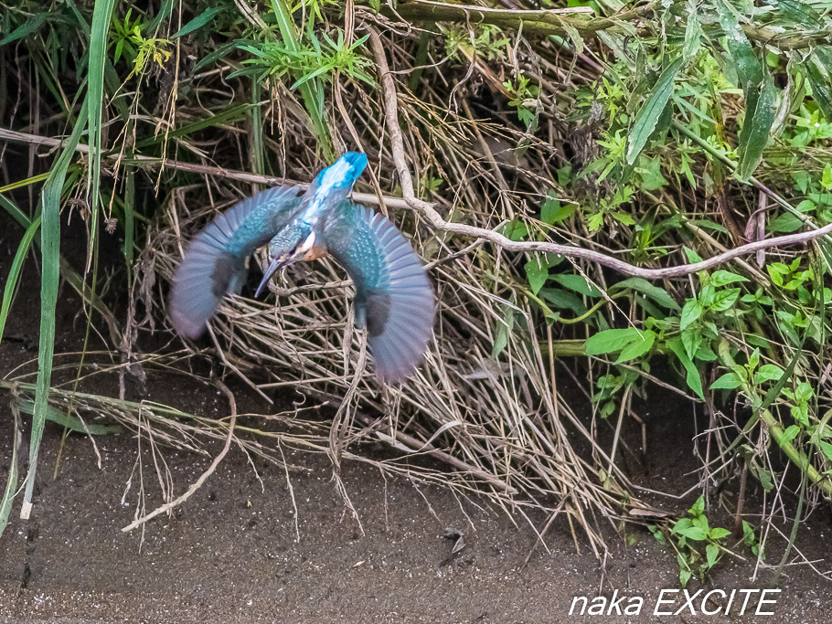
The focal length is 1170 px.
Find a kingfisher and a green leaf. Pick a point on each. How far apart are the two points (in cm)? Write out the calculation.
Kingfisher: at (314, 239), depth ≈ 63.9 cm
Green leaf: at (651, 111), depth ≈ 68.1 cm
Difference across the image ≈ 21.0 cm
Depth difference = 68.1 - 63.9 = 4.2 cm
Distance = √(difference across the image² + depth difference²) = √(21.0² + 4.2²) = 21.4 cm
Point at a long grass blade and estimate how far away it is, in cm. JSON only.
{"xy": [48, 303], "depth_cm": 65.5}
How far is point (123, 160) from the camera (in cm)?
82.1
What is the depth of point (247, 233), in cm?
67.7
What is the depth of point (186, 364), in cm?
91.6
